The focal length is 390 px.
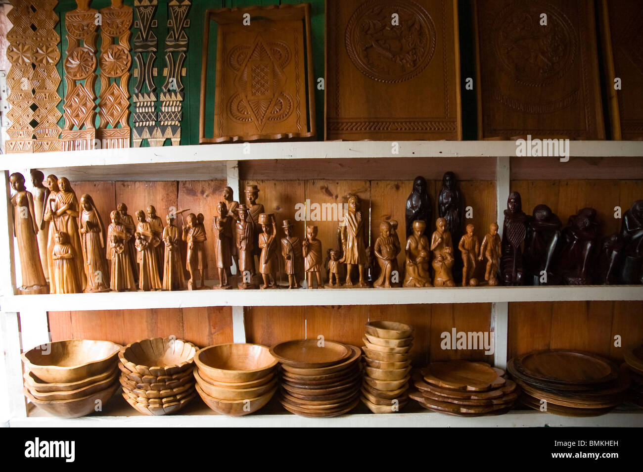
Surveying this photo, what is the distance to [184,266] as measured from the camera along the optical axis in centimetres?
160

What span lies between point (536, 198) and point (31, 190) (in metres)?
2.12

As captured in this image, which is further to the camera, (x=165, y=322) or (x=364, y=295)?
(x=165, y=322)

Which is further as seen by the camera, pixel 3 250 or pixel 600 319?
pixel 600 319

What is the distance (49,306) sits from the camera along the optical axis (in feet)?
4.68

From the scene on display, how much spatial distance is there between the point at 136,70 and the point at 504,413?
201 cm

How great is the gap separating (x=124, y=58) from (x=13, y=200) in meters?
0.71

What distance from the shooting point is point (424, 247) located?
149 centimetres

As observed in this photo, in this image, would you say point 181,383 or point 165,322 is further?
point 165,322

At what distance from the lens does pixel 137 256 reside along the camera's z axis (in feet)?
4.90

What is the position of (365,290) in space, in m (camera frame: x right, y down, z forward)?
(0.16, 0.20, 1.41)

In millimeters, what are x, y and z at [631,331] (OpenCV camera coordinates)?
(1384, 427, 1724)

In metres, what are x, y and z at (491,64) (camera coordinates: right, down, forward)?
(0.68, -0.68, 1.54)

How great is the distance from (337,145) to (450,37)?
2.18 feet

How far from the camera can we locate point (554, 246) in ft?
4.87

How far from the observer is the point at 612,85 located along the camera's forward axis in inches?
60.1

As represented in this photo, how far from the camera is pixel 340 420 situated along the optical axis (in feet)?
4.76

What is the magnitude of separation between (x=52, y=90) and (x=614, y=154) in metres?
2.19

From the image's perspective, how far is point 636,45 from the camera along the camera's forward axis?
1548 millimetres

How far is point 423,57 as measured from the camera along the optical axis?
151 centimetres

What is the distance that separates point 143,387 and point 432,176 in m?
1.40
